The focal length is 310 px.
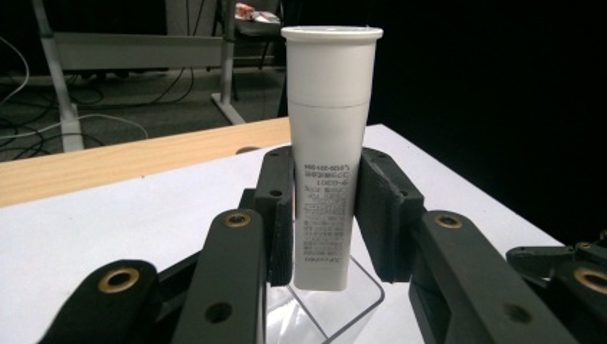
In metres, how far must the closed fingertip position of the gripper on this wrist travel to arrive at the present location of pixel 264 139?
0.368

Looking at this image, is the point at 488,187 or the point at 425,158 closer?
the point at 425,158

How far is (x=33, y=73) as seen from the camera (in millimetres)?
1741

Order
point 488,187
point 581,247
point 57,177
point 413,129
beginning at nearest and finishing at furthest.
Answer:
point 581,247, point 57,177, point 488,187, point 413,129

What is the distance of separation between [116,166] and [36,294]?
0.176 metres

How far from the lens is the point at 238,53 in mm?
2327

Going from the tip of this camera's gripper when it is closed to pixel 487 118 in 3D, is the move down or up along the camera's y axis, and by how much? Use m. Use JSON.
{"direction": "up", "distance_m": 0.107}

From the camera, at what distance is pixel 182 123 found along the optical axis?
1595mm

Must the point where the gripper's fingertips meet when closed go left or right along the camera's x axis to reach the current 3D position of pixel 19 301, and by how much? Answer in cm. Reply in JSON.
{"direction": "left", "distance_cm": 20.4}

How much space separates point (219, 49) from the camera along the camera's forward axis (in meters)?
1.593

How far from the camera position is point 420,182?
0.427 metres

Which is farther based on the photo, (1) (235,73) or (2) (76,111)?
(1) (235,73)

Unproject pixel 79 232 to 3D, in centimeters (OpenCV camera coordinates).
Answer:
(-19.0, 5.1, 26.1)

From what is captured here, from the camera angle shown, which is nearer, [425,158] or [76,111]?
[425,158]

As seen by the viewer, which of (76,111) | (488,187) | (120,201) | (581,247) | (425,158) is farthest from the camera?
(76,111)

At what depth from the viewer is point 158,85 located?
1.889 meters

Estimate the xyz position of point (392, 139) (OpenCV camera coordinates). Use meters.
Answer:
(0.146, -0.053, 0.510)

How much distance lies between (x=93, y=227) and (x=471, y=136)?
652 mm

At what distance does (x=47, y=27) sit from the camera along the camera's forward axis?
3.790 ft

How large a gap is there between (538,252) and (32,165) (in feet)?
1.602

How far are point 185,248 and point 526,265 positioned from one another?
27.1 cm

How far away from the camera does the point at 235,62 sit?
91.65 inches

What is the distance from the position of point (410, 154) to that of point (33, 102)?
1897 millimetres

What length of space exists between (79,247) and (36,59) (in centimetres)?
207.3

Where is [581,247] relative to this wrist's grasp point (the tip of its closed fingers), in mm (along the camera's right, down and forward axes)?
(180, 49, 98)

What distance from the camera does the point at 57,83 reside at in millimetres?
1295

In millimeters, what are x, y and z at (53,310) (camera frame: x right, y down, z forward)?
(-171, 94, 211)
